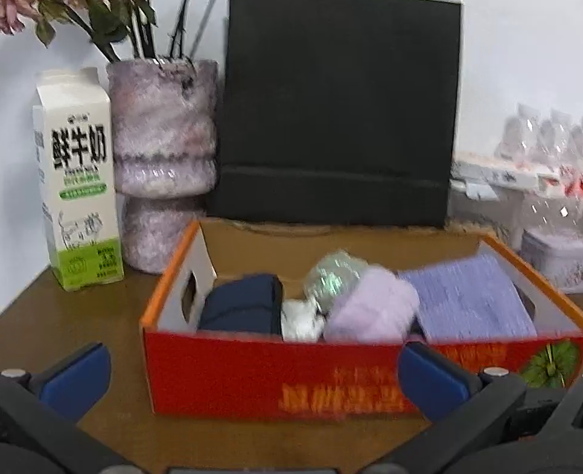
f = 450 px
The picture puts the bag at pixel (339,104) at a depth of 45 centimeters.
Measured from the camera, the carton at pixel (79,189) is 42 centimeters away.
The camera is separated from the box at pixel (336,376) by 27 centimeters.
Relative to the camera, the surface at (206,388) sits at a depth of 27 centimeters.
Along the optical axis, the surface at (489,37) lies beyond the surface at (171,366) by 27 centimeters.
